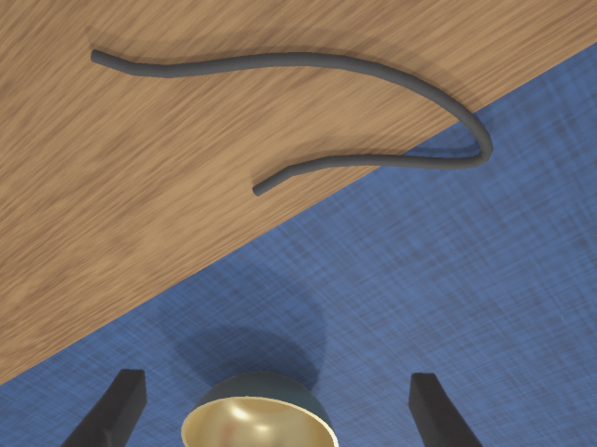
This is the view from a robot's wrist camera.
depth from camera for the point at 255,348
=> about 348 mm
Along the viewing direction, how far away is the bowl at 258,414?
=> about 393 mm
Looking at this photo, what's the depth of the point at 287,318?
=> about 325 mm
